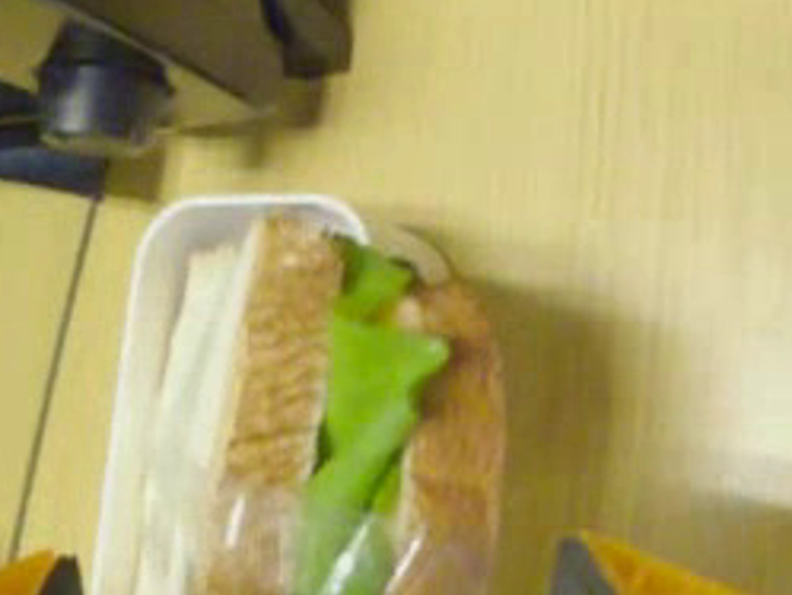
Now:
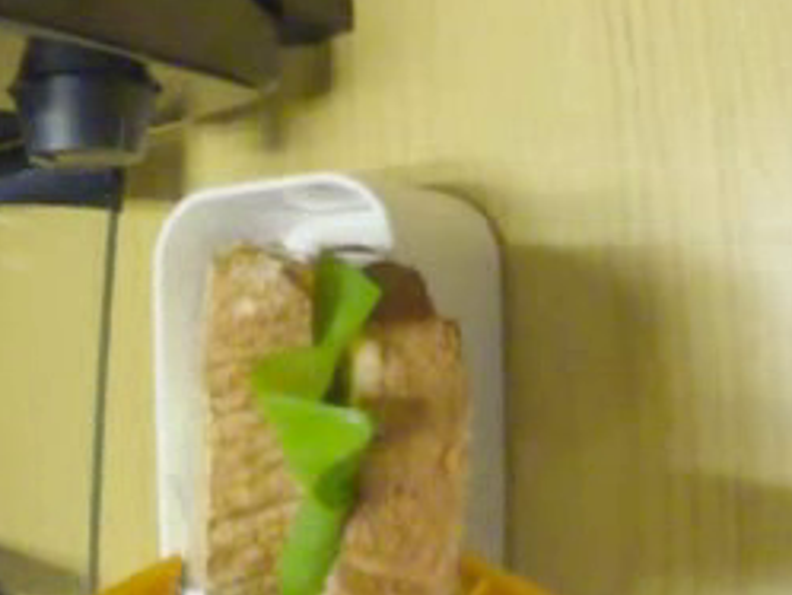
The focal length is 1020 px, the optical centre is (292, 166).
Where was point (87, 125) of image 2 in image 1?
[104, 113]
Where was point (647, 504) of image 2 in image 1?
[547, 531]
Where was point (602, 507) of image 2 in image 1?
[505, 530]
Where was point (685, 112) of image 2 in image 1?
[640, 188]
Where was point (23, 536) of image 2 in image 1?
out of view
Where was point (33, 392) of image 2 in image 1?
out of view
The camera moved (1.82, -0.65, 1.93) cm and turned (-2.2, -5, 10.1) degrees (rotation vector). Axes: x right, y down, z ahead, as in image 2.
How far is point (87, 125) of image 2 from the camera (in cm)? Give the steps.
Same point in image 1: (104, 113)
Lens distortion: small
Without the rotation = (104, 113) rotated by (2.2, 5, -10.1) degrees = (184, 100)
Shift in x = 184 - 87 = 97 px
Pixels from centre = 184 - 292 = -108 px
Depth = (focal length * move right - pixels from centre * move ahead) / shift = (1020 * 1.82 - (-108) * 1.93) / 97 = (1856.4 - (-208.44)) / 97 = 2064.84 / 97 = 21.3 cm
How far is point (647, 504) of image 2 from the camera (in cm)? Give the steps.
Same point in image 1: (547, 531)
Lens distortion: too large to triangulate
Depth ≈ 19.4 cm
